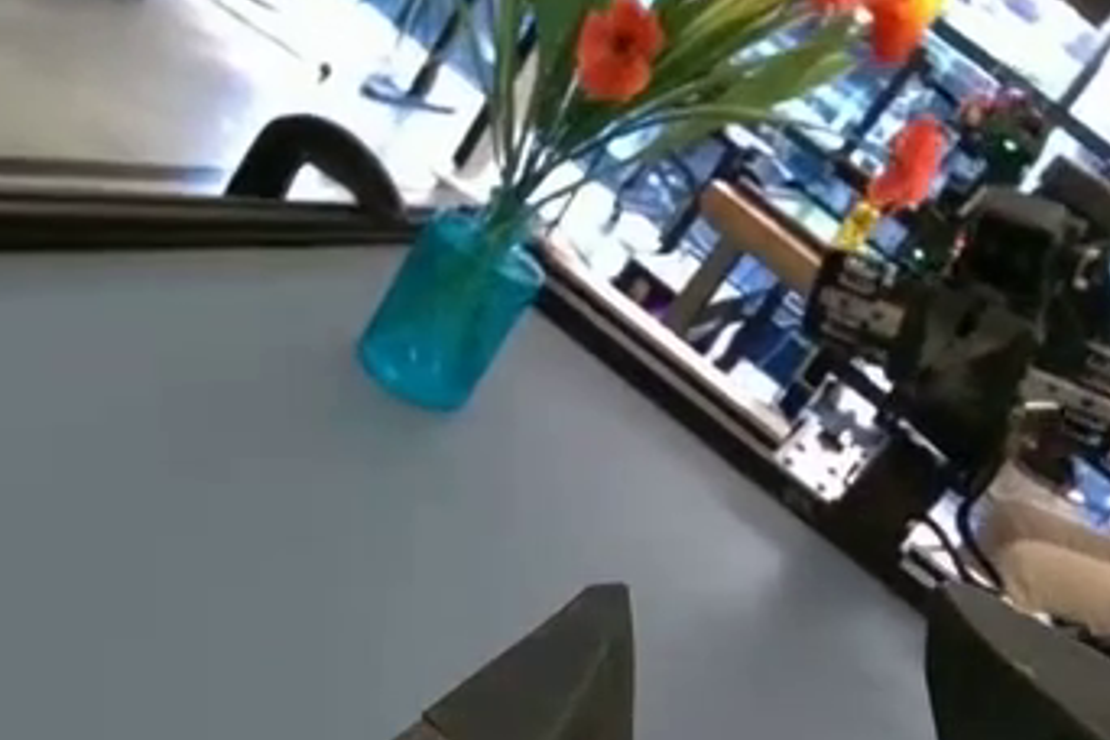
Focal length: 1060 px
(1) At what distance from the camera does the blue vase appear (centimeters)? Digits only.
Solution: 53.3
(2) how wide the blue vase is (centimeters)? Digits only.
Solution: 6.2
